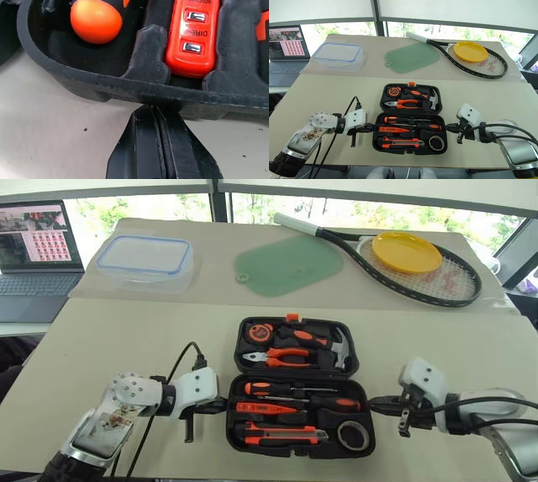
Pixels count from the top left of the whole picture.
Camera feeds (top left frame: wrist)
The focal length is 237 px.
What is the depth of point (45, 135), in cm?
10.4
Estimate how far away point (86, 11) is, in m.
0.092
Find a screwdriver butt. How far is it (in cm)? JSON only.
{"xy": [96, 19], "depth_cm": 9.3}
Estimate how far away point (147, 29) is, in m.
0.090
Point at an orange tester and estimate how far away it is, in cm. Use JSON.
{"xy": [196, 13], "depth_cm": 9.2}
